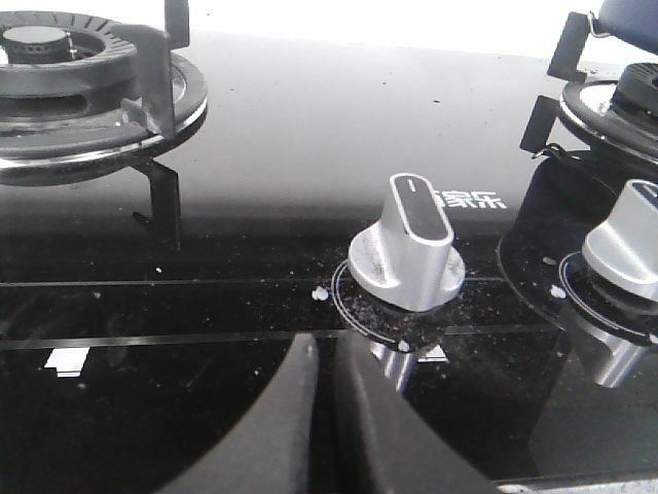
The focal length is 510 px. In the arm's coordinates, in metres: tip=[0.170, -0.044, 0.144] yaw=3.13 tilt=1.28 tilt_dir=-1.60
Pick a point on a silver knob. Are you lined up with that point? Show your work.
Silver knob: at (405, 248)
Going straight down, the gripper lands at: (312, 457)
Offset right in the picture ≈ 0.025 m
Offset up in the picture ≈ 0.055 m
Picture right, in the arm's axes = (cos(yaw), sin(yaw)) = (cos(3.13), sin(3.13)) = (-1.000, 0.012)
Picture up, in the arm's axes = (-sin(yaw), cos(yaw)) = (-0.012, -1.000)
Move = offset right · picture right + offset up · picture up = 0.025 · (-1.000, 0.012) + 0.055 · (-0.012, -1.000) = (-0.026, -0.055) m
Target = tip + move = (0.170, -0.044) + (-0.026, -0.055) = (0.144, -0.099) m
Length of the move = √((-0.026)² + (-0.055)²) = 0.061 m
Lined up (within 0.02 m)? 0.061 ≥ 0.02, so no
